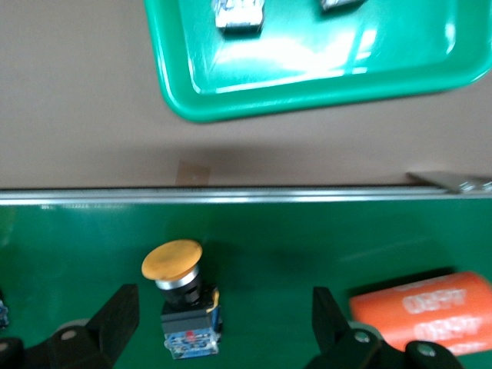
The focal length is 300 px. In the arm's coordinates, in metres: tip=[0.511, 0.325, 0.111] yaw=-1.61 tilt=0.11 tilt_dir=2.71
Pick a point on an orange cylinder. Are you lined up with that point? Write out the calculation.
Orange cylinder: pixel (423, 310)
Going straight down, the gripper lands at: (234, 257)
Offset right in the image: about 0.121 m
Offset up in the image: about -0.025 m
Image right, in the arm's axes = (cos(yaw), sin(yaw)) = (cos(-1.61), sin(-1.61)) = (-0.039, -0.999)
Image up, in the arm's axes = (-sin(yaw), cos(yaw)) = (0.999, -0.039)
Move = offset right * image right + offset up * image up = 0.121 * (-0.039, -0.999) + (-0.025) * (0.999, -0.039) = (-0.030, -0.120) m
New position = tip + move = (0.511, 0.325) + (-0.030, -0.120) = (0.481, 0.205) m
Length of the move = sqrt((-0.030)^2 + (-0.120)^2) = 0.124 m
Lined up (within 0.02 m)? 0.124 >= 0.02, so no
